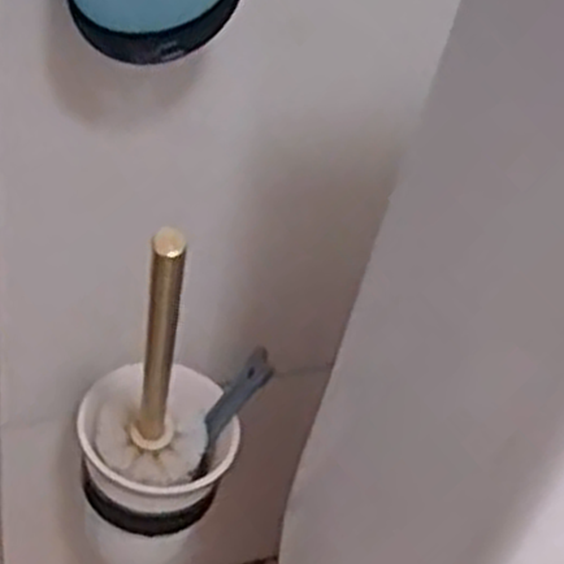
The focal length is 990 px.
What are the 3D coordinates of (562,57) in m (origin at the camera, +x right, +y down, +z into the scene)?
(0.087, -0.070, 0.311)

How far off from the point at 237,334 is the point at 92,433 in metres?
0.125

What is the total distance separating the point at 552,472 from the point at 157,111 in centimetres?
31.9

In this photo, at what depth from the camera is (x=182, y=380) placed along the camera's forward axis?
667 millimetres

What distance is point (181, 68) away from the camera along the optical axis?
1.798 feet

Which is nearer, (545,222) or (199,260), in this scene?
(545,222)

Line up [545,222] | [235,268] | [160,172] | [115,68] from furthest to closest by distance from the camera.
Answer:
[235,268] > [160,172] > [115,68] > [545,222]

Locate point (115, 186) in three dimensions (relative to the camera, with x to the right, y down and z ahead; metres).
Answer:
(-0.101, -0.057, 0.592)

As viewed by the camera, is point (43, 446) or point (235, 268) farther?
point (43, 446)

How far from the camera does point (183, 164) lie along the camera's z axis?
0.596 metres

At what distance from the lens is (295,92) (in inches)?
23.04

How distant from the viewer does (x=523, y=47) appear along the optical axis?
0.325m

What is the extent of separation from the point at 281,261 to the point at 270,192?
5.8cm

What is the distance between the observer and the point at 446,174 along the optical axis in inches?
14.89

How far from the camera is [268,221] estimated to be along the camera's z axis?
2.116 feet

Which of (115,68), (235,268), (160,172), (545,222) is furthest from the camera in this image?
(235,268)

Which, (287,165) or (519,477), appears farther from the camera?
(287,165)

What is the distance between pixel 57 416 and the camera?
72.0cm

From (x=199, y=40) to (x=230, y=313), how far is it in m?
0.240

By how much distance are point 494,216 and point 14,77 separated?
28.6 cm

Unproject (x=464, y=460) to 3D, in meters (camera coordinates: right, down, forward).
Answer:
(0.067, 0.065, 0.374)

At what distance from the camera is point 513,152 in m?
0.338

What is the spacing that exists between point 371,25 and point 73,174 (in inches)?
7.61
